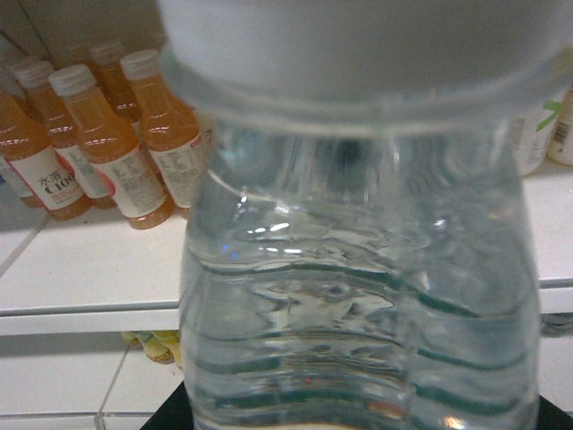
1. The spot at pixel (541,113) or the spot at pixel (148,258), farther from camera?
spot at pixel (148,258)
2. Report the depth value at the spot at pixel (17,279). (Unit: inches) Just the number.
17.4
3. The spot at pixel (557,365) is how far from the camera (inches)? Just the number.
21.5
